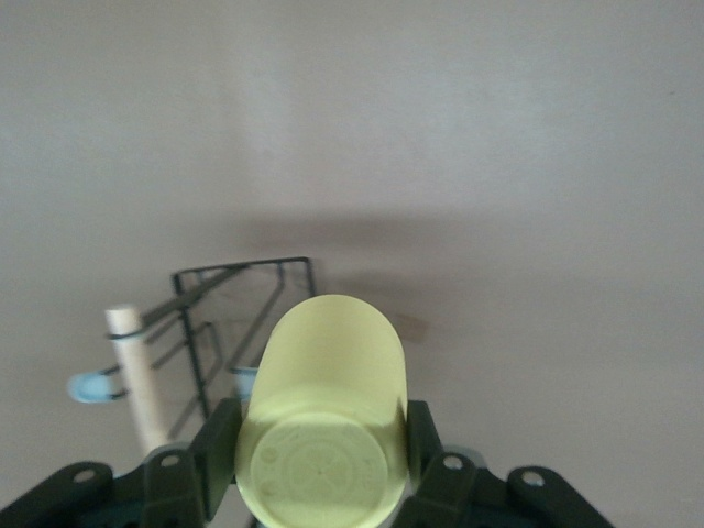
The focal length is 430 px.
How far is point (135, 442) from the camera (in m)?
0.45
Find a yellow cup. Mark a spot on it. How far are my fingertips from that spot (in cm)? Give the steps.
Where the fingertips would meet: at (326, 420), depth ≈ 16.4 cm
Yellow cup: at (326, 424), depth ≈ 13.1 cm
Ahead = object depth − fingertip depth = 13.1 − 16.4 = -3.3 cm
Right of the fingertips ≈ 0.2 cm
Down from the fingertips ≈ -1.1 cm
Straight-line distance = √(ahead² + right² + down²) = √((-3.3)² + 0.2² + (-1.1)²) = 3.5 cm
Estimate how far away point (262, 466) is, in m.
0.13
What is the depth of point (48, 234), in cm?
41.4
